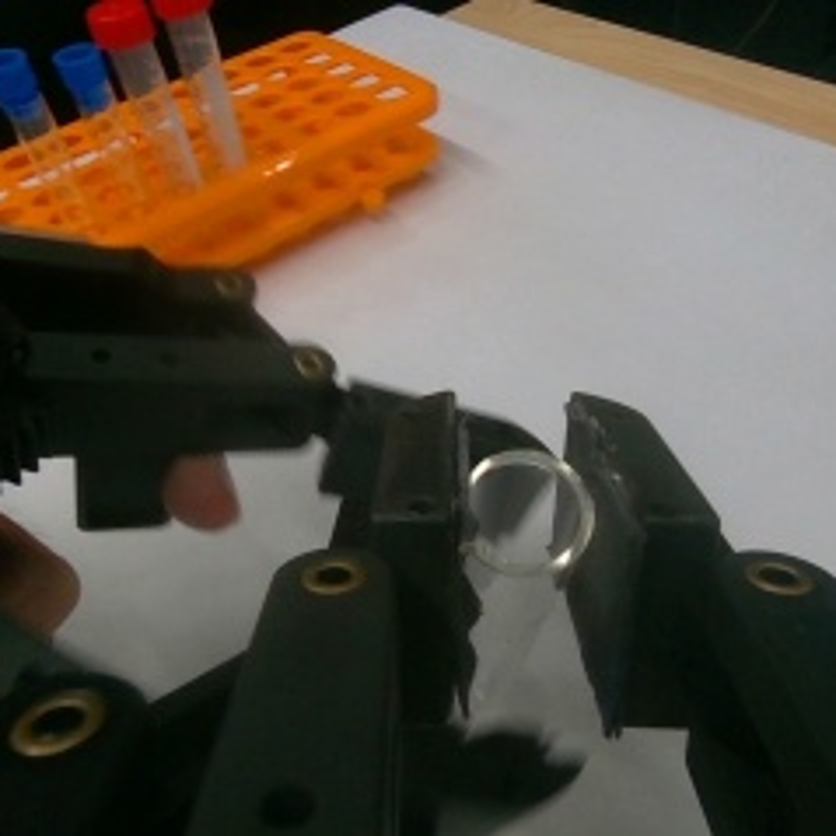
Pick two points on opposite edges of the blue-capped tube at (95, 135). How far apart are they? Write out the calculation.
True size ≈ 6.9 cm
Opposite edges: (66, 46), (119, 205)
Size in pixels = √((119 − 66)² + (205 − 46)²) = 168 px
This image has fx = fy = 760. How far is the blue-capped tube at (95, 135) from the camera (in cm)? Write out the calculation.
Distance from the camera = focal length × true size ÷ size in pixels = 760 × 6.9 ÷ 168 = 31.2 cm
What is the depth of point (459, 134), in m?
0.425
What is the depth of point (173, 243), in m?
0.327
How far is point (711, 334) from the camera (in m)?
0.298
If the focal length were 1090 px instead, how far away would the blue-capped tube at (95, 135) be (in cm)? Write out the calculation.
Distance from the camera = focal length × true size ÷ size in pixels = 1090 × 6.9 ÷ 168 = 44.8 cm
